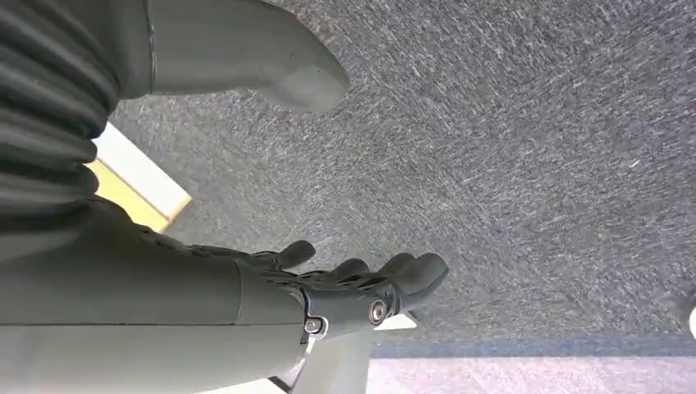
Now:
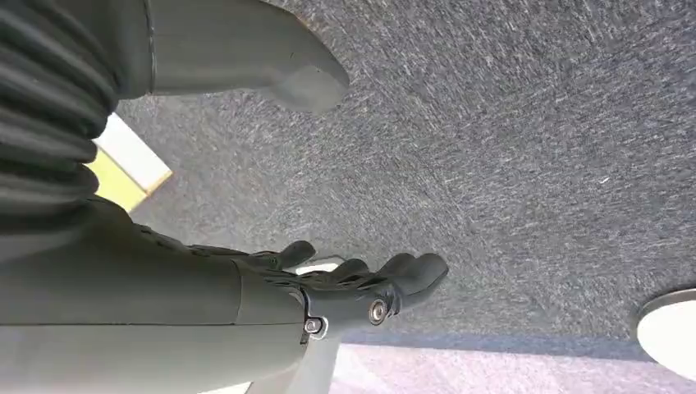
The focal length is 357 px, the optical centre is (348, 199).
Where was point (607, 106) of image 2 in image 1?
[630, 85]
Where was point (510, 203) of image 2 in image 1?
[535, 198]
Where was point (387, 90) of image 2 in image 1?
[398, 94]
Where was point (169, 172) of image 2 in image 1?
[189, 198]
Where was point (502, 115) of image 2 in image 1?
[518, 106]
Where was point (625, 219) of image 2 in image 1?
[662, 203]
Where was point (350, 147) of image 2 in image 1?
[364, 155]
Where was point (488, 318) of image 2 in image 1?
[523, 321]
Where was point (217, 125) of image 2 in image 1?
[231, 147]
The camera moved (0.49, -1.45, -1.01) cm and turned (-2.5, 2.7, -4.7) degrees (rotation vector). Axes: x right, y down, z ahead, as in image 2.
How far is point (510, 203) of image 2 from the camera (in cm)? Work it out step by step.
Match in image 1: (535, 198)
Lens distortion: small
Without the rotation = (535, 198) rotated by (2.5, -2.7, 4.7) degrees = (514, 197)
Parallax in y = 197 − 203 = -6 px, too small to triangulate
Estimated depth ≈ 74.8 cm
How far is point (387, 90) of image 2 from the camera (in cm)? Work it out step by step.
Match in image 1: (398, 94)
Lens distortion: small
Without the rotation = (398, 94) rotated by (2.5, -2.7, 4.7) degrees = (391, 81)
Parallax in y = 81 − 90 = -9 px, too small to triangulate
Estimated depth ≈ 70.2 cm
